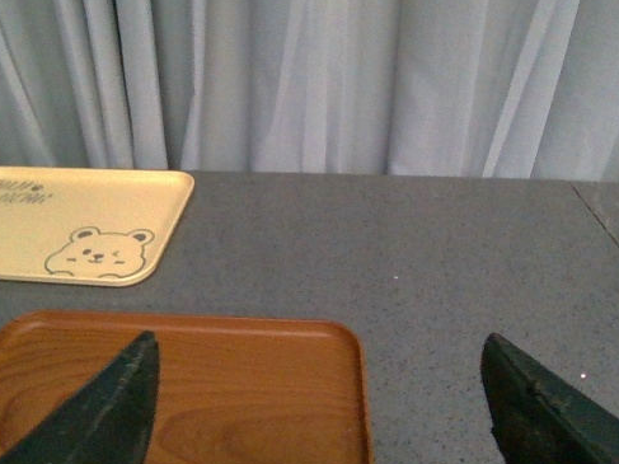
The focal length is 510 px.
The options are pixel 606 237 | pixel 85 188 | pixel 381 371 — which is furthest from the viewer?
pixel 85 188

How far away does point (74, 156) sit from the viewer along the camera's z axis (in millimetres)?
694

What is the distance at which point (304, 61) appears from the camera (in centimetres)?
59.2

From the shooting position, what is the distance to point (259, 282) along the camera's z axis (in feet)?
1.62

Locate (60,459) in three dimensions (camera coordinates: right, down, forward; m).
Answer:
(-0.032, 0.029, 0.063)

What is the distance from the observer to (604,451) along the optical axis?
0.07 meters

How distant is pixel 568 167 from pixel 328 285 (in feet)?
1.24

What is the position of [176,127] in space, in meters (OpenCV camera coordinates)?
(-0.179, -0.139, 0.666)

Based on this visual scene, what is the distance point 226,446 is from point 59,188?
454mm

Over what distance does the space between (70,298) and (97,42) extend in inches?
12.33

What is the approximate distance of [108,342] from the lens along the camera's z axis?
0.42 m

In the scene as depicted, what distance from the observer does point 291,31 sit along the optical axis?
1.866 ft

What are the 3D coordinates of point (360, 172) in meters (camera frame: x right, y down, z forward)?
(0.068, -0.081, 0.696)

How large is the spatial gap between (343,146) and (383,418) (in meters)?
0.39

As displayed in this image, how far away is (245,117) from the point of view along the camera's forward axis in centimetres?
65.3

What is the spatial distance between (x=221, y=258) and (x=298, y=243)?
0.09 meters

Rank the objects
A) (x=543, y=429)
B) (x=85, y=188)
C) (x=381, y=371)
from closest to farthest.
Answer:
(x=543, y=429) < (x=381, y=371) < (x=85, y=188)

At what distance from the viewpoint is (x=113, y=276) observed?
1.611 feet

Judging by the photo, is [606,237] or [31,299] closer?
[31,299]

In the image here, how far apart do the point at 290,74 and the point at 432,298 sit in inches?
12.15

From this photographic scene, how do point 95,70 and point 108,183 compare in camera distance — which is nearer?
point 95,70

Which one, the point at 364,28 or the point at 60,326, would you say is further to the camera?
the point at 364,28

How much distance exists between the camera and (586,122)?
62.5 centimetres
